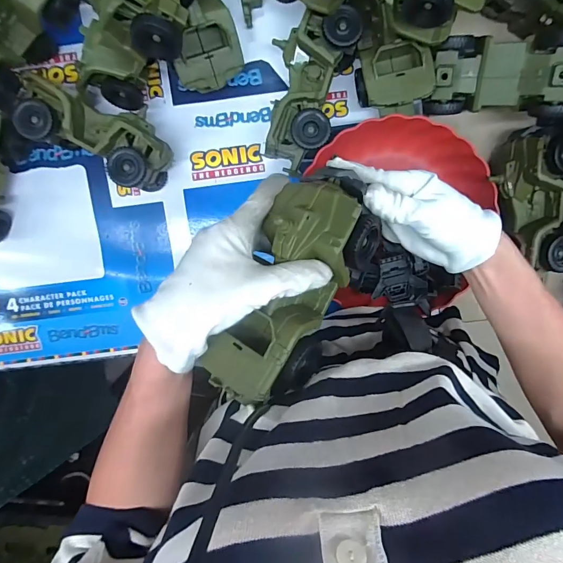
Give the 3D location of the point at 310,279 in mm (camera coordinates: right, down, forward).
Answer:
(22, -2, 283)

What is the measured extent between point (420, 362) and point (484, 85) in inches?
12.72

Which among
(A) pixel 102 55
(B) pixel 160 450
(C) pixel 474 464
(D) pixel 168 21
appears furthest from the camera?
(A) pixel 102 55

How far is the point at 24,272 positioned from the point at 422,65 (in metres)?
0.593

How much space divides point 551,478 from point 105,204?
535mm

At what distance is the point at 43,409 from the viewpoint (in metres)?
0.765

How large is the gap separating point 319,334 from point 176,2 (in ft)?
1.122

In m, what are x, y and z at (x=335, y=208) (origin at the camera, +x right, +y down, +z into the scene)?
(0.042, -0.056, 0.288)

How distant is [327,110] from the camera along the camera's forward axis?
483 millimetres

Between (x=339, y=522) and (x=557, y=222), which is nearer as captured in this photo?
(x=339, y=522)

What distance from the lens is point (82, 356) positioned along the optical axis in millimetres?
561

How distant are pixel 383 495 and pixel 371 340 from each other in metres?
0.199

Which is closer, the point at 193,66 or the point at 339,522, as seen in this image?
the point at 339,522

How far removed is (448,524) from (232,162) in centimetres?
45.1

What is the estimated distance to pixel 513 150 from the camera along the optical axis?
436 millimetres

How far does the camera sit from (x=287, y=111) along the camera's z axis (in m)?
0.428

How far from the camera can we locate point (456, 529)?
0.165 metres

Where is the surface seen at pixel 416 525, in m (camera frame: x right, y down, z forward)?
(0.061, 0.109, 0.171)

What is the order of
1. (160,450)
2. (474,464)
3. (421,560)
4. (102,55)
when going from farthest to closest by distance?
(102,55) → (160,450) → (474,464) → (421,560)

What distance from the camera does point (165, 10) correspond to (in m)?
0.345

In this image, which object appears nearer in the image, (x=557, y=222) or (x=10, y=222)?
(x=557, y=222)

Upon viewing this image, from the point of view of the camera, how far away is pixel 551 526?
156 millimetres

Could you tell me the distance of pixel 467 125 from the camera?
47.7 cm
